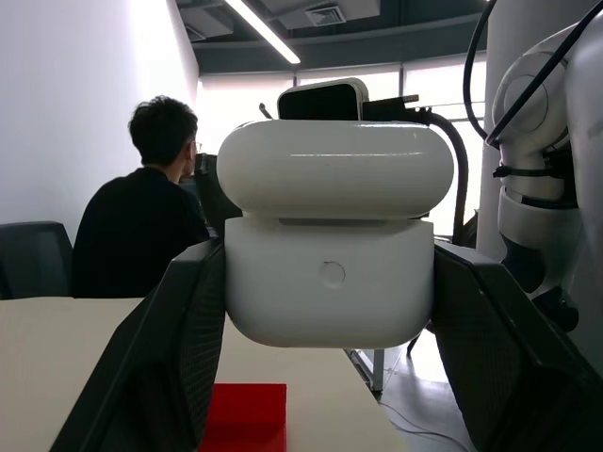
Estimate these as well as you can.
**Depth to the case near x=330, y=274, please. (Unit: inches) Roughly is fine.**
It's 3 in away.

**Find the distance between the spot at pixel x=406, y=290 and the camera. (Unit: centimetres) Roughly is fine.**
The spot at pixel x=406, y=290 sits about 9 cm away.

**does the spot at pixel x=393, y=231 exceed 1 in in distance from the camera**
Yes.

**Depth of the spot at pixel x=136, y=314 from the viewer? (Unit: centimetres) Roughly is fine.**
7 cm or so.

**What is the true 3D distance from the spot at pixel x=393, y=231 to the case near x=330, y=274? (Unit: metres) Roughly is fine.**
Close to 0.02 m.

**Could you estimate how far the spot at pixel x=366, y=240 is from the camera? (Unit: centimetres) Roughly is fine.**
Depth: 9 cm.

